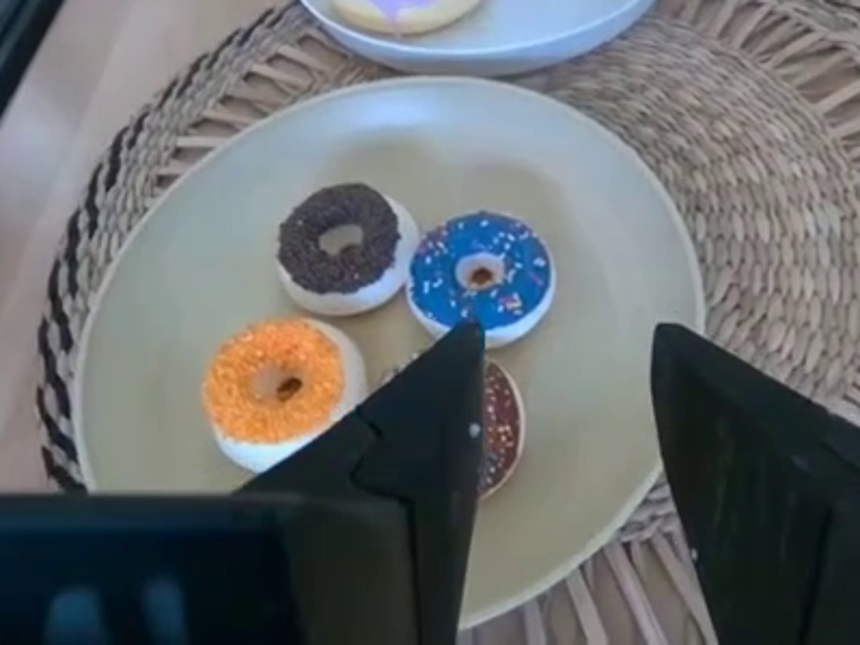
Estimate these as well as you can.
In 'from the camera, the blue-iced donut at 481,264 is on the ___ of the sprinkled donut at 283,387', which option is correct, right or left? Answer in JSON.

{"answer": "right"}

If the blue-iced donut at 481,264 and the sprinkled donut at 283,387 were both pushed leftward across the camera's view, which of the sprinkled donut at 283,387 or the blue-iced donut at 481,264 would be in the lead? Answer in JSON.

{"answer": "the sprinkled donut"}

